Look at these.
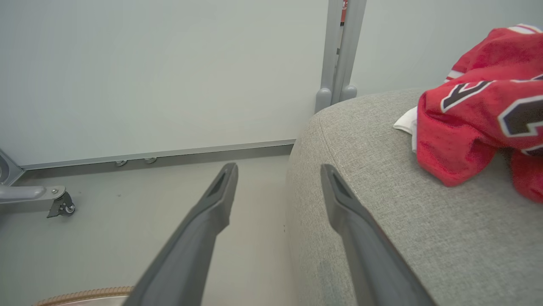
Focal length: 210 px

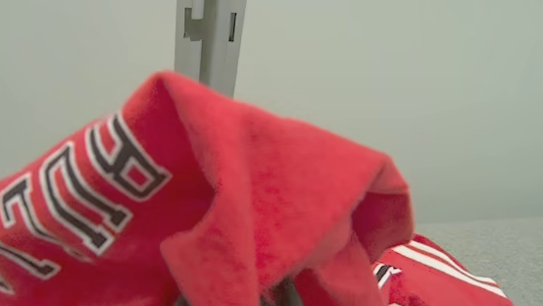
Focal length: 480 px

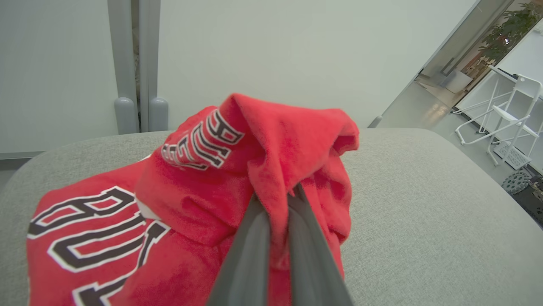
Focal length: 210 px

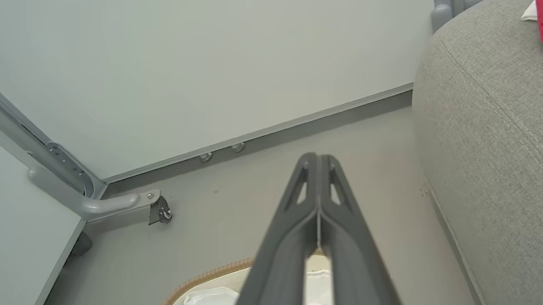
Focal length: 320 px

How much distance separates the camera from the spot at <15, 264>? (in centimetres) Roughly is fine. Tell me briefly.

Its depth is about 68 cm.

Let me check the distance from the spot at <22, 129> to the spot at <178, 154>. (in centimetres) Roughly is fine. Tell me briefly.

About 36 cm apart.

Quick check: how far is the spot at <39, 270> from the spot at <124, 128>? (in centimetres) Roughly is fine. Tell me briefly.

I'd say 35 cm.

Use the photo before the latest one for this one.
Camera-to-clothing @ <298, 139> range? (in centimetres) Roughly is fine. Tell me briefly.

It's 9 cm away.

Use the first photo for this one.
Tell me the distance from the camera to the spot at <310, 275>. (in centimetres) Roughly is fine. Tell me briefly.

Maybe 20 cm.

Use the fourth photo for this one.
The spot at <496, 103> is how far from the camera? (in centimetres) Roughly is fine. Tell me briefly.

It's 25 cm away.

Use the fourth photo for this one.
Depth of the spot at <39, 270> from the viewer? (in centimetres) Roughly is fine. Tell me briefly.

It's 72 cm away.

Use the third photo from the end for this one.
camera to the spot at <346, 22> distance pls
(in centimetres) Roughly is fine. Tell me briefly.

Looks like 66 cm.

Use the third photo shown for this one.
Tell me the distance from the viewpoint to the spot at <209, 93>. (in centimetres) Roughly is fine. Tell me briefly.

Its depth is about 55 cm.

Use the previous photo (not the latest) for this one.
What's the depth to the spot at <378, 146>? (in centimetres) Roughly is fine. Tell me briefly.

47 cm.

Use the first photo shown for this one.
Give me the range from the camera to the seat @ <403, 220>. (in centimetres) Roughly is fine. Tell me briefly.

I'd say 15 cm.

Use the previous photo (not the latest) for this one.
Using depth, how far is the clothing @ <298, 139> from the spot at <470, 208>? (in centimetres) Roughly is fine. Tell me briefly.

Best guess: 51 cm.

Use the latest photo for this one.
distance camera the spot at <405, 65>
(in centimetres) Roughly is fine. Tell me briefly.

Close to 68 cm.

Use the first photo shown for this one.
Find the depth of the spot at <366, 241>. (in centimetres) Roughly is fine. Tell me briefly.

Estimated at 7 cm.

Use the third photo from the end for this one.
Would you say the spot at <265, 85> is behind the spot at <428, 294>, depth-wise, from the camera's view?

yes

